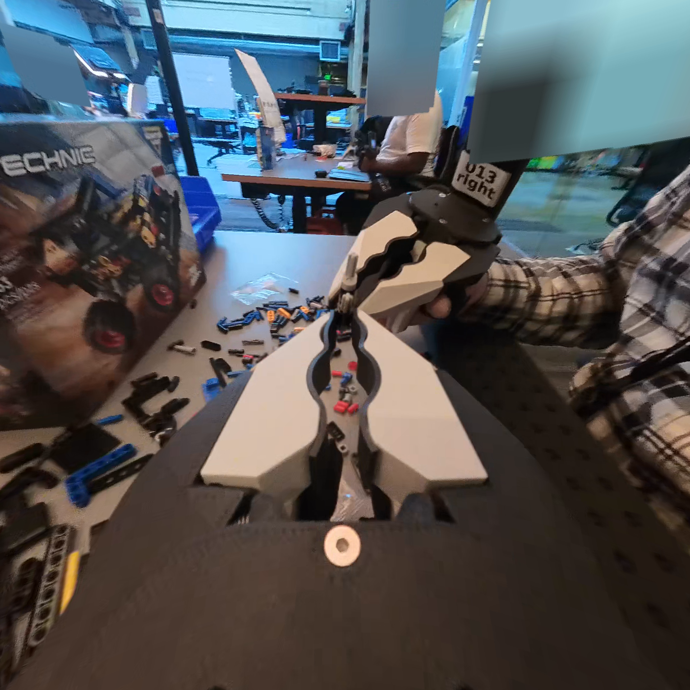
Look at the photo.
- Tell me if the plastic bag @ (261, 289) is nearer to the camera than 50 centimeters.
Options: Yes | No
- Yes
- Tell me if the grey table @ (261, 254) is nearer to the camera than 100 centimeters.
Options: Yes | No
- Yes
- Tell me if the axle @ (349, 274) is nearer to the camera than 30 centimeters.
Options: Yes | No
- Yes
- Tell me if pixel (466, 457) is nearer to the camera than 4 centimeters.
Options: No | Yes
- No
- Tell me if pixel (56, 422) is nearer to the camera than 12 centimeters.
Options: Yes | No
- No
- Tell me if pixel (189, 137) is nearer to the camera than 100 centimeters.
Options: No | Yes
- No
